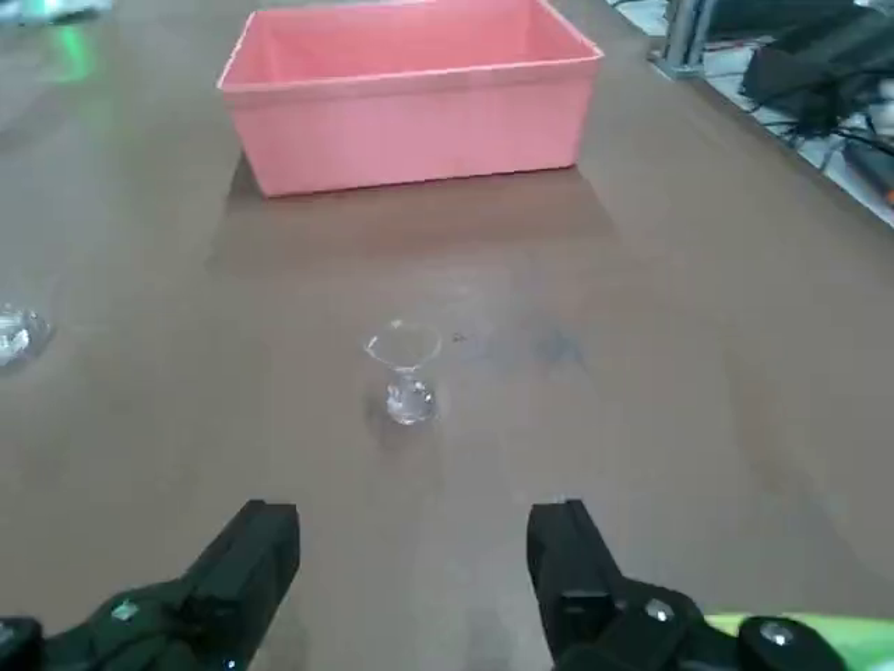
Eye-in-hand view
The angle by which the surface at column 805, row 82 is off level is 89 degrees.
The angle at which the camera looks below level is 44 degrees.
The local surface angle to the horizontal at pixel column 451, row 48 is 88 degrees.
